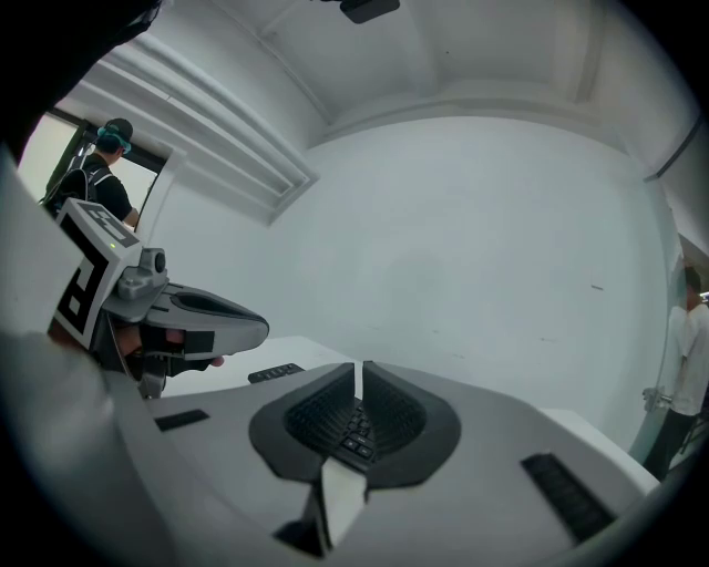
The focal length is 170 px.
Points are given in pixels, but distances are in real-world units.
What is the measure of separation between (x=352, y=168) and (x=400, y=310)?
1.058m

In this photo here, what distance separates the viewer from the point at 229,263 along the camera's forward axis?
1.220m

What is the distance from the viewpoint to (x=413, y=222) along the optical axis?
32.58 inches

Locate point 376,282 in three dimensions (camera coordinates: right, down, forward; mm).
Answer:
(96, 7, 871)

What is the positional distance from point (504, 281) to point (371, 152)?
3.917ft

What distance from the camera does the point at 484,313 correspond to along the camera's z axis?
608 millimetres

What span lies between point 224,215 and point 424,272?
5.081 feet

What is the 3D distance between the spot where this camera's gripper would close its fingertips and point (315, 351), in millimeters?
605

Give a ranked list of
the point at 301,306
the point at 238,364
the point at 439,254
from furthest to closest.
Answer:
the point at 301,306, the point at 439,254, the point at 238,364

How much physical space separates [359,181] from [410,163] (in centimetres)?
35.8

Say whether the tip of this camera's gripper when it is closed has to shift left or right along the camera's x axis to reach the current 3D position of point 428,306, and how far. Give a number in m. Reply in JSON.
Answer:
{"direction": "right", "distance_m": 0.329}

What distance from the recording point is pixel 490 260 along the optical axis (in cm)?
62.8

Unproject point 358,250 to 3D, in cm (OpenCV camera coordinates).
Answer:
(0.4, -17.8, 95.7)

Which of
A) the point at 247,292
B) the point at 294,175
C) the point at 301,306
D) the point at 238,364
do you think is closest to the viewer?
the point at 238,364

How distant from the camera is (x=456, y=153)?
0.762 metres

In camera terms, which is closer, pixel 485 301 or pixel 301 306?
pixel 485 301

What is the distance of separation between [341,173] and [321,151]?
0.521m

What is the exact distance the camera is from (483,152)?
2.248ft

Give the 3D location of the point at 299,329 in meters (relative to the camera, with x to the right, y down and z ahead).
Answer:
(-0.389, 0.321, 1.067)

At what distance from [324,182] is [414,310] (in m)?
1.187

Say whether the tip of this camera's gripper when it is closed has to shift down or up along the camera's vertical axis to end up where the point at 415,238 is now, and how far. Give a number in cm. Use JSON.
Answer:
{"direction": "up", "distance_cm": 27.1}

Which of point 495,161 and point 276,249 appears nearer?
point 495,161

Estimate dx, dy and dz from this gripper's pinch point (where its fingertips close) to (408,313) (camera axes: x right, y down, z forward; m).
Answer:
(0.245, 0.100, 0.658)

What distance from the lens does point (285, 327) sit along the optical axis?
1135mm

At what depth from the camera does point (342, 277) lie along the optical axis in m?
0.973

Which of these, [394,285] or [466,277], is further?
[394,285]

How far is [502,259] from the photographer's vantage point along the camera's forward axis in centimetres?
60.2
